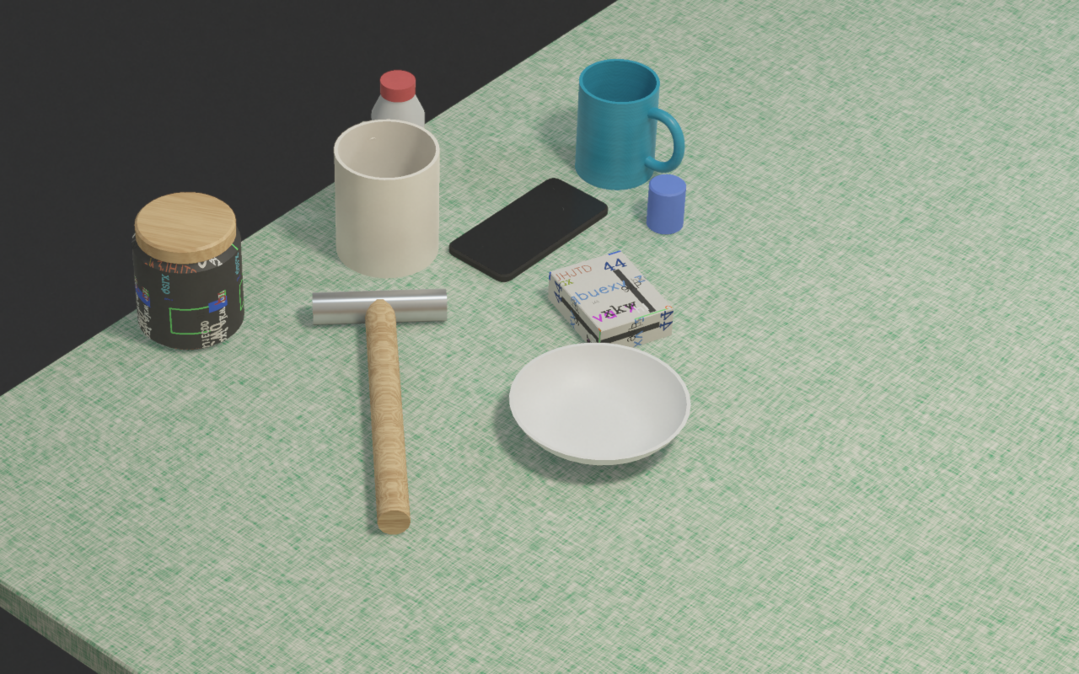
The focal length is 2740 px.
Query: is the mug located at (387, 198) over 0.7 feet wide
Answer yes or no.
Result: No.
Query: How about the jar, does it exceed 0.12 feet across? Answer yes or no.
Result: Yes.
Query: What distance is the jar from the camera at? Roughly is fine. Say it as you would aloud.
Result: Seven feet.
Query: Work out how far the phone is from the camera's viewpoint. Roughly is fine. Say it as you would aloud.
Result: Eight feet.
